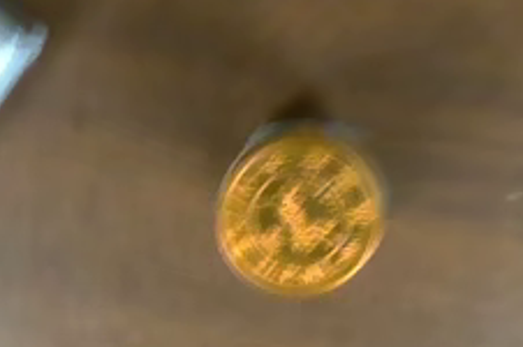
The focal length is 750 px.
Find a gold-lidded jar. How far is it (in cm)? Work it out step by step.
Position in the image: (304, 213)
Edge pixels: (216, 207), (385, 207)
Apparent size = 385 - 216 = 169 px
Real size: about 4.0 cm
Depth = focal length * real size / apparent size = 750 * 4.0 / 169 = 17.8 cm
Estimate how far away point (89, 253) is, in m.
0.230
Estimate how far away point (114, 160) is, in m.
0.225
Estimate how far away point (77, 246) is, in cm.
23.0
